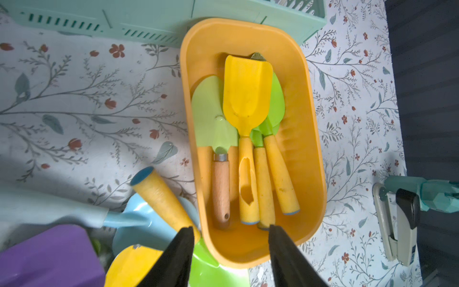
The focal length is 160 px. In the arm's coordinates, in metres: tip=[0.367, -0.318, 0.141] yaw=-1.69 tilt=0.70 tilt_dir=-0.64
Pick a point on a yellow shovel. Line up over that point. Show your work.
Yellow shovel: pixel (247, 74)
Where the gripper would land: (204, 208)
Error right in the image ≈ 0.063 m
Error up in the image ≈ 0.152 m
Image right, in the arm's axes = (cos(yaw), sin(yaw)) = (cos(-1.69), sin(-1.69)) = (-0.119, -0.993)
Image up, in the arm's axes = (-sin(yaw), cos(yaw)) = (0.993, -0.119)
Move = error right × image right + error up × image up = 0.063 × (-0.119, -0.993) + 0.152 × (0.993, -0.119) = (0.143, -0.081) m
Goal = tip + move = (0.367, -0.318) + (0.143, -0.081) = (0.510, -0.399) m
Distance to move = √(0.143² + (-0.081)²) = 0.164 m
Lined up before the move (within 0.02 m)? 0.164 ≥ 0.02, so no
